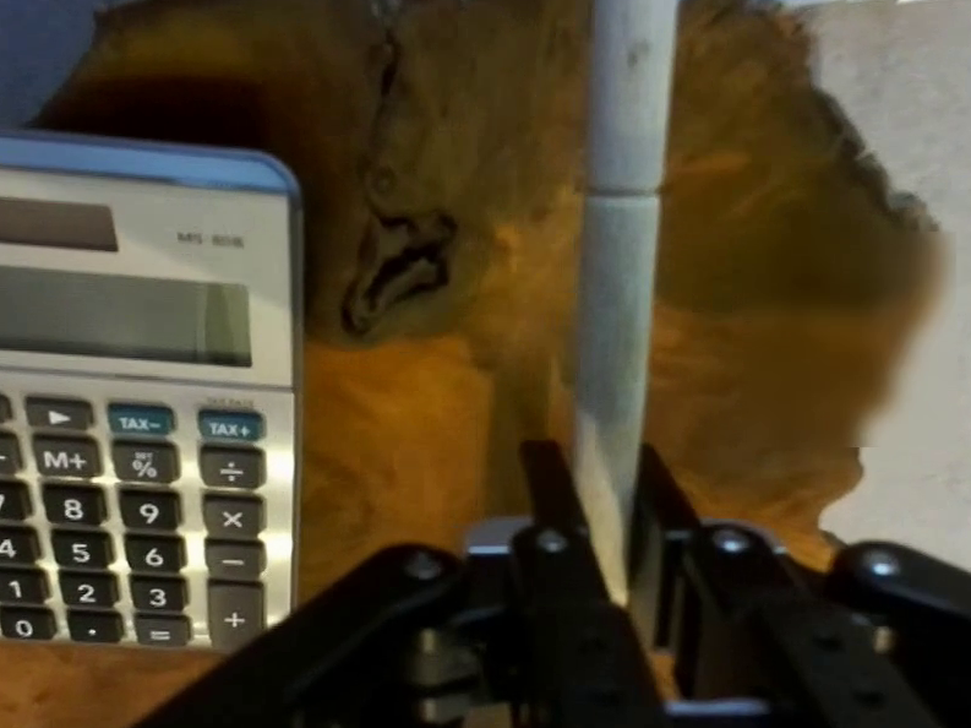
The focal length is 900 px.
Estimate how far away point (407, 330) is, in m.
0.178
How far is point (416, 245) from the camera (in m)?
0.163
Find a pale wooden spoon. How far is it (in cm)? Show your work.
Pixel: (632, 206)
Opposite edges: (580, 276), (652, 282)
Apparent size = √((652 - 580)² + (282 - 276)²) = 72 px
True size ≈ 1.1 cm
Depth = focal length × true size / apparent size = 900 × 1.1 / 72 = 13.8 cm
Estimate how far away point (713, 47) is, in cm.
14.0
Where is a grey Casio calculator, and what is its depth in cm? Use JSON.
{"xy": [54, 378], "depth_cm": 18.3}
